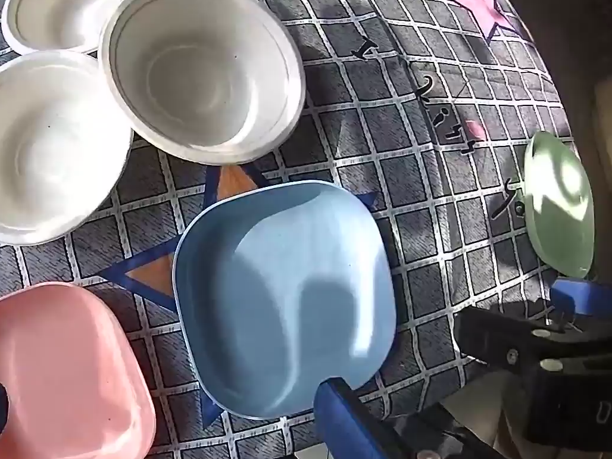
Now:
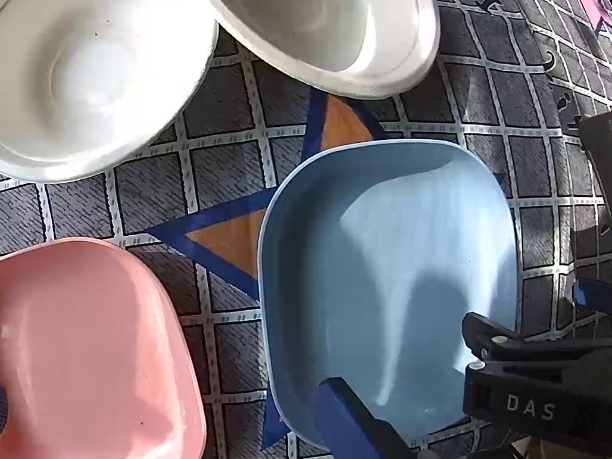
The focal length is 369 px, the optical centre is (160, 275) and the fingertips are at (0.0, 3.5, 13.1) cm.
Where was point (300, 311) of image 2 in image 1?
[213, 319]
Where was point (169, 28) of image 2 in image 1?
[101, 124]
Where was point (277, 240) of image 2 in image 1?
[188, 271]
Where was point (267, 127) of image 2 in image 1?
[176, 190]
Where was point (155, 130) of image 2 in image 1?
[95, 204]
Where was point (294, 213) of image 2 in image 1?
[200, 250]
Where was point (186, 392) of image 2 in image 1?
[138, 389]
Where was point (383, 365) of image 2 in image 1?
[287, 353]
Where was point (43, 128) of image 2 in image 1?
[15, 202]
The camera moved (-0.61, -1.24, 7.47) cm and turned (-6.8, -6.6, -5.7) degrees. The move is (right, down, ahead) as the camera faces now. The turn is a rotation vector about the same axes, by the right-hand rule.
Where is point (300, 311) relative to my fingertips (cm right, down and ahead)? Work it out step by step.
Same point in image 1: (213, 319)
Lens distortion: too large to triangulate
Depth by eye ≈ 17.8 cm
Right of the camera ≈ 7.1 cm
Down from the camera ≈ 1.8 cm
From the fingertips = (right, down, depth) − fingertips = (7.1, 1.8, 17.8) − (0.0, 3.5, 13.1) = (7.1, -1.7, 4.7) cm
Between the fingers? no
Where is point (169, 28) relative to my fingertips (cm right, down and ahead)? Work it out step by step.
Same point in image 1: (101, 124)
Lens distortion: too large to triangulate
Depth by eye ≈ 15.2 cm
Right of the camera ≈ 0.4 cm
Down from the camera ≈ -12.1 cm
From the fingertips = (right, down, depth) − fingertips = (0.4, -12.1, 15.2) − (0.0, 3.5, 13.1) = (0.4, -15.6, 2.1) cm
Between the fingers? no
